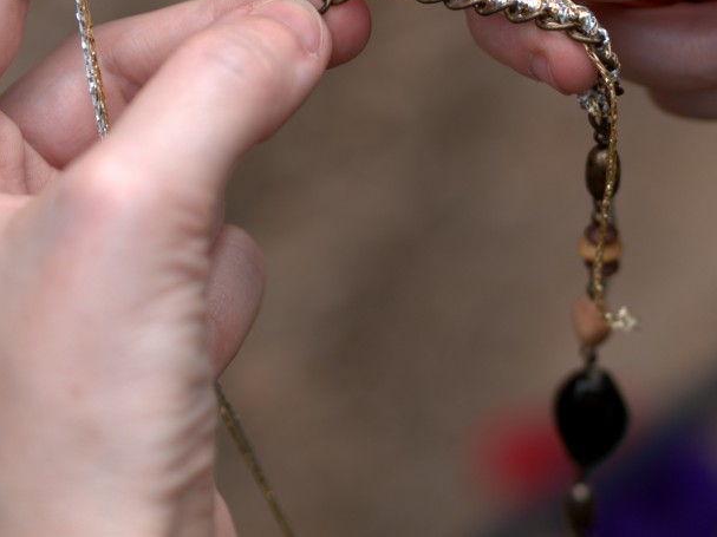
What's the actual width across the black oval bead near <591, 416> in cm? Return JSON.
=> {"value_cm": 1.4}
